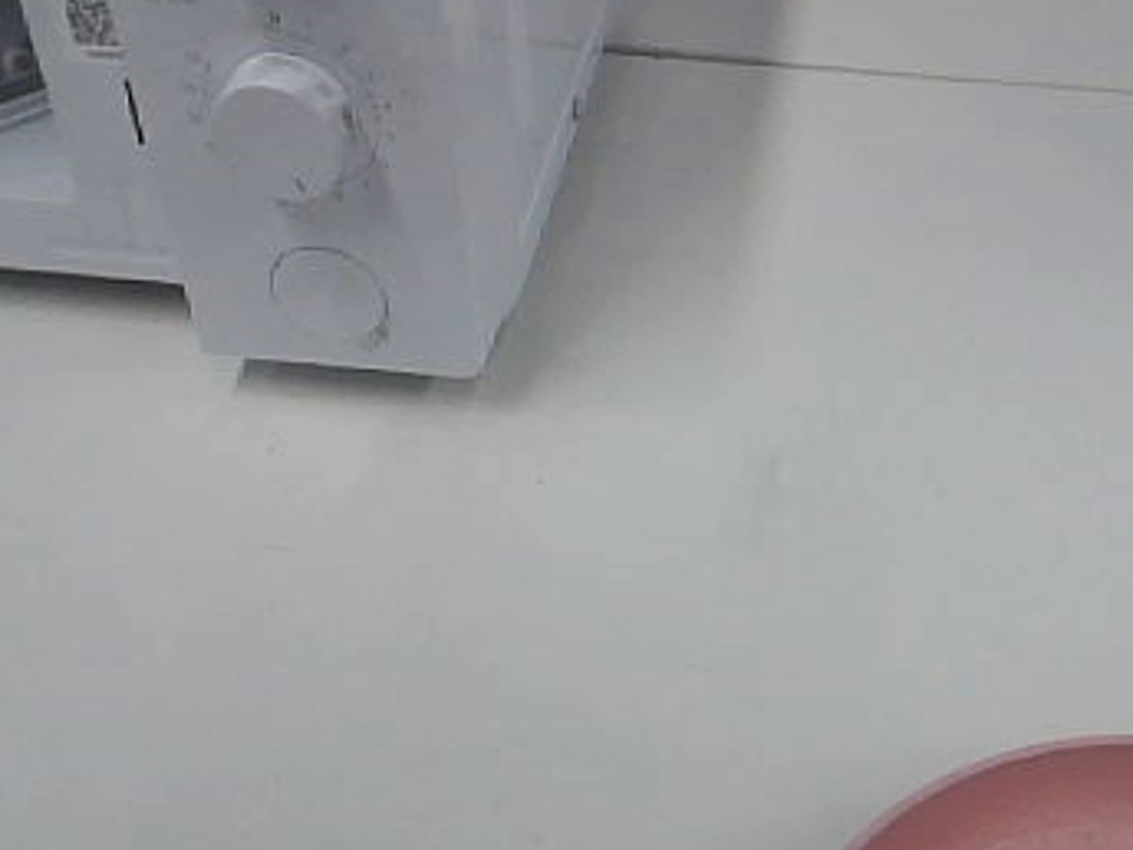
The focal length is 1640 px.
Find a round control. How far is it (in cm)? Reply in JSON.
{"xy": [278, 116], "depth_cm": 45.0}
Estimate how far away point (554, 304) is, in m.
0.583
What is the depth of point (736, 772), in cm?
44.3
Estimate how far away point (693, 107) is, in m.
0.675
